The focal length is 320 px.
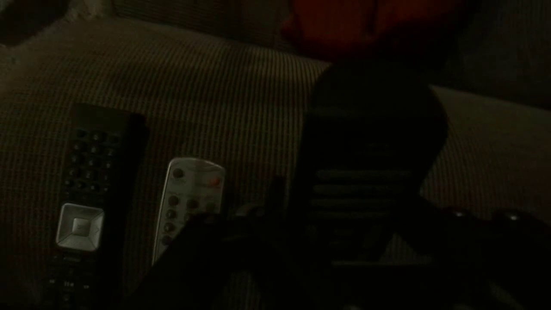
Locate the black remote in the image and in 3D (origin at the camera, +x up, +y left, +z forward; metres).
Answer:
(84, 211), at (-0.043, 0.150, 0.245)

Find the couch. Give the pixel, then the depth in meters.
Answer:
[185,90], 0.296 meters

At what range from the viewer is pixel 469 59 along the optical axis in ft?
1.557

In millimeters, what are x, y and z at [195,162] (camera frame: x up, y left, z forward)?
(-4, 66, 253)

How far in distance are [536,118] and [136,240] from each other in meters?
0.421

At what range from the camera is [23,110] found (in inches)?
10.94

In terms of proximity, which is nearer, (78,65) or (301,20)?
(78,65)

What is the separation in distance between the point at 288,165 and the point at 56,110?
0.210 metres

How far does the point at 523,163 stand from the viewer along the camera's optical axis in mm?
301

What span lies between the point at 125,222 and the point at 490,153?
337 millimetres

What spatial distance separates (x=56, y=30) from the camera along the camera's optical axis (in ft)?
1.110

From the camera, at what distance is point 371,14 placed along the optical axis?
1.548 feet

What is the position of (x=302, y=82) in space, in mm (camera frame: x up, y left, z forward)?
(75, -25, 318)

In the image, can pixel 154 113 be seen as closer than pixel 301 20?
Yes

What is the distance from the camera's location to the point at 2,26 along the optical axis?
0.863m

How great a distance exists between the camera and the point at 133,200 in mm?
265

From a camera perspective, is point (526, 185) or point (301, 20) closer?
point (526, 185)

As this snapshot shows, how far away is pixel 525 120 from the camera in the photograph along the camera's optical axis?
1.105 ft

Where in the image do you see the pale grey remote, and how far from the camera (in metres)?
(190, 189), 0.249 metres

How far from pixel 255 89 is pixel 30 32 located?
91.5 cm
